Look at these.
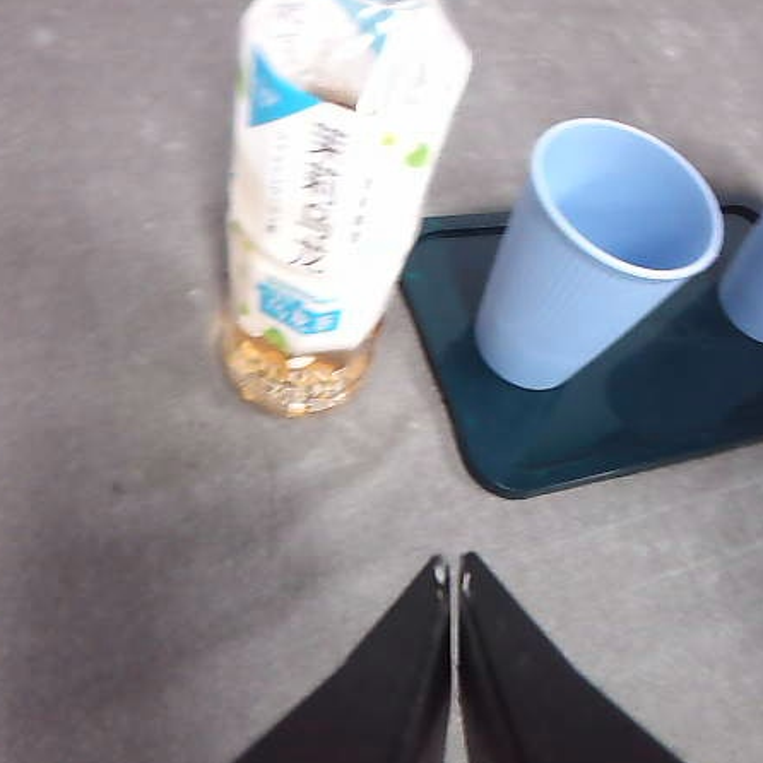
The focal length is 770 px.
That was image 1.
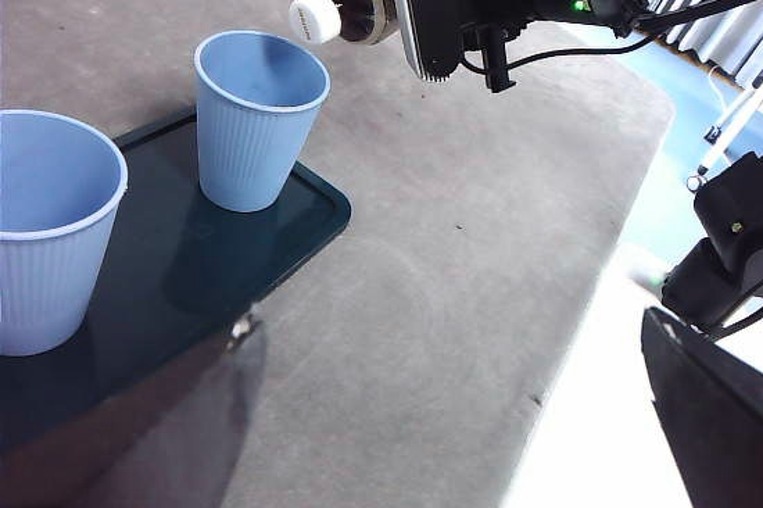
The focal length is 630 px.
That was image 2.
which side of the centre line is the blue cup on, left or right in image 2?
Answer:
left
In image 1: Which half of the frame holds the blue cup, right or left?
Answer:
right
